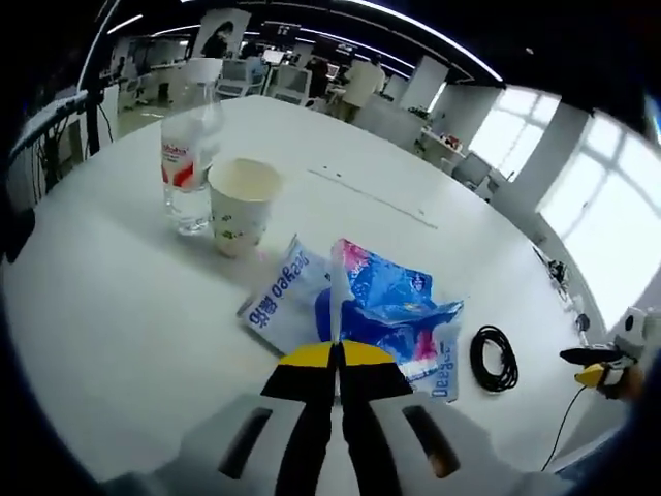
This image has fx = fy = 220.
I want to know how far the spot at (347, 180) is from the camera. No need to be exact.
42 cm
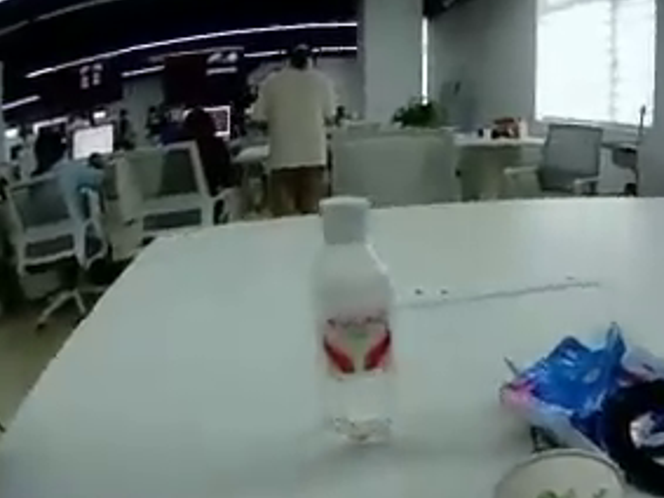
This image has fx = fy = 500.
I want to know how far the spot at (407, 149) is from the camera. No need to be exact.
180 cm
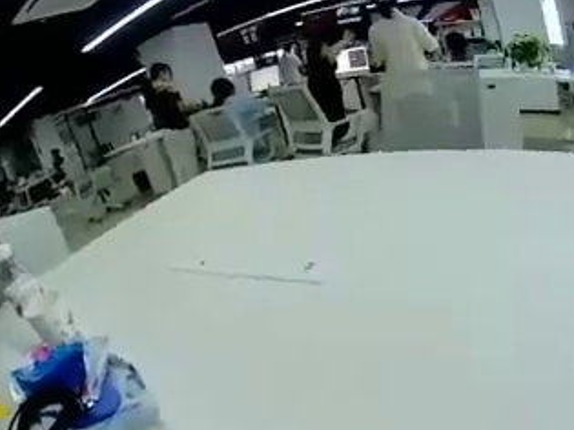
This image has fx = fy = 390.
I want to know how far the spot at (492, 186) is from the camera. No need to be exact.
65 cm
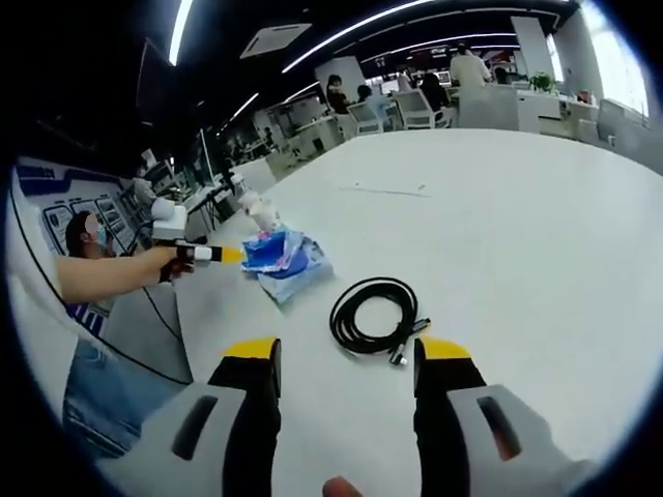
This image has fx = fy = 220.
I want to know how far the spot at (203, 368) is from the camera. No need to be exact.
27 cm
